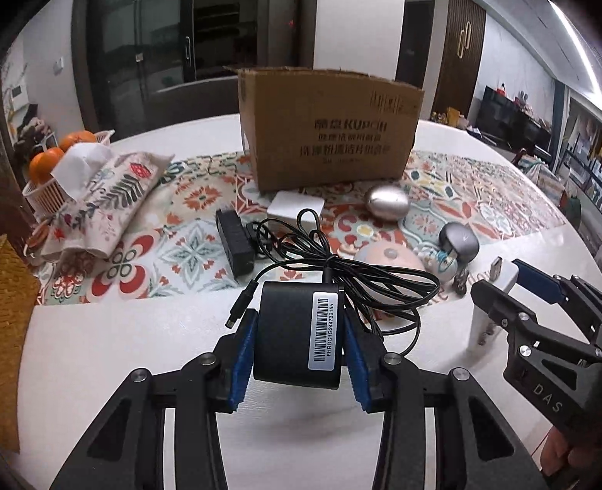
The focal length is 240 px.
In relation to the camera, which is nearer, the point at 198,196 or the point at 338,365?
the point at 338,365

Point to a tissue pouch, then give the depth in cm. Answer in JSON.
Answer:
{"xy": [105, 200], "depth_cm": 20.2}

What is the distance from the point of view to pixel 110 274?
0.195 m

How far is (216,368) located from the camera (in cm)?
7.1

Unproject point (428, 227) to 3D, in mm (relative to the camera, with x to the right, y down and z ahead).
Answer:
(160, -23, 268)

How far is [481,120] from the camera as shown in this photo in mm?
2168

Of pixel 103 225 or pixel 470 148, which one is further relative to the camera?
pixel 470 148

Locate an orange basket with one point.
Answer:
(46, 196)

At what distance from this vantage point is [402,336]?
0.561 feet

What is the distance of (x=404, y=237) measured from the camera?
9.92 inches

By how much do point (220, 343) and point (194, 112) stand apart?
0.738 m

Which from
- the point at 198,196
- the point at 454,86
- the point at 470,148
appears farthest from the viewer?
the point at 454,86

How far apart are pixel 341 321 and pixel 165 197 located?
0.298 m

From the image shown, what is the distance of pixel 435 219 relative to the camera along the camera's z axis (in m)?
0.282

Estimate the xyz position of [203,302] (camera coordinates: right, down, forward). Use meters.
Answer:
(-0.083, 0.048, 0.185)

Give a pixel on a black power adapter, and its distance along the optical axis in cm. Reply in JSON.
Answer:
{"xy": [298, 336], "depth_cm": 10.1}

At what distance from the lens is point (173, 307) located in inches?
7.05

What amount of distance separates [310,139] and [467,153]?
1.829 feet

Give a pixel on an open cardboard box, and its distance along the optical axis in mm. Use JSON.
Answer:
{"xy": [329, 138], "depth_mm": 258}

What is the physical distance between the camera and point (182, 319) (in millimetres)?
172

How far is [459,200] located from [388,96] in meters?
0.211
